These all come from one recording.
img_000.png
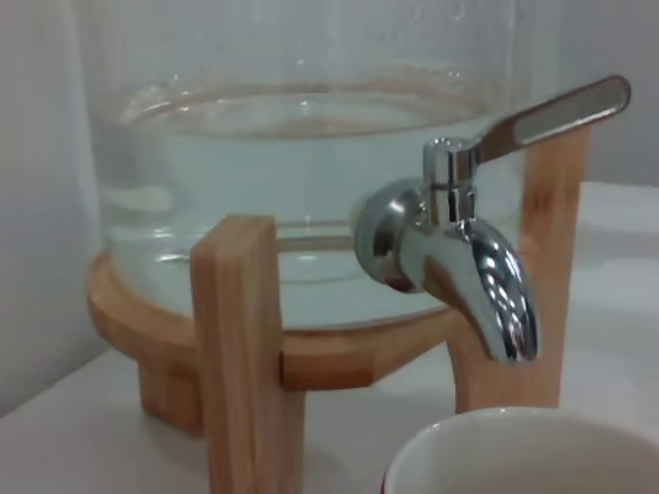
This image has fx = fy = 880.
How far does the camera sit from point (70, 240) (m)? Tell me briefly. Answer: The picture puts point (70, 240) at a depth of 0.452 metres.
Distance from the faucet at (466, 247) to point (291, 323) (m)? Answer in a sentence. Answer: The distance of point (291, 323) from the faucet at (466, 247) is about 0.062 metres.
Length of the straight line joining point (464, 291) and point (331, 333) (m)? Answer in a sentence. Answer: A straight line from point (464, 291) to point (331, 333) would be 0.050 metres long.
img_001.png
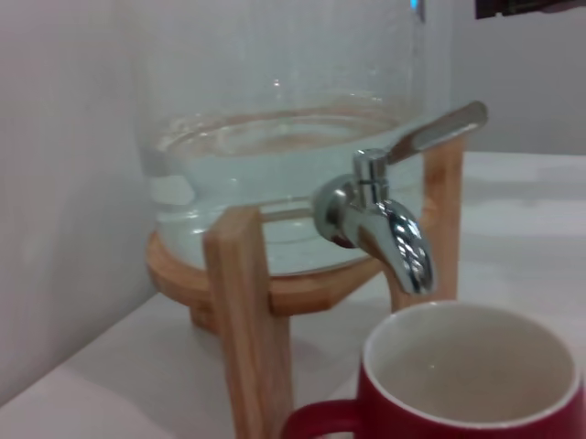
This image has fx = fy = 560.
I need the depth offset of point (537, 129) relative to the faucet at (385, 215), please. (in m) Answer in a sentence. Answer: Along the depth axis, point (537, 129) lies beyond the faucet at (385, 215) by 0.497 metres.
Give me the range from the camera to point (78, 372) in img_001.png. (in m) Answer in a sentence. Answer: Point (78, 372) in img_001.png lies at roughly 0.373 metres from the camera.
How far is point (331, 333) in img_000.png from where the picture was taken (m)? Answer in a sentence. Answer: Measured from the camera, point (331, 333) in img_000.png is 0.260 metres away.
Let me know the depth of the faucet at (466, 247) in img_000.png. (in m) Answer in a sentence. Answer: In camera coordinates, the faucet at (466, 247) in img_000.png has a depth of 0.228 metres.
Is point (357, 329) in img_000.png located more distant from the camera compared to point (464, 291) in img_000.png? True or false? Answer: True.
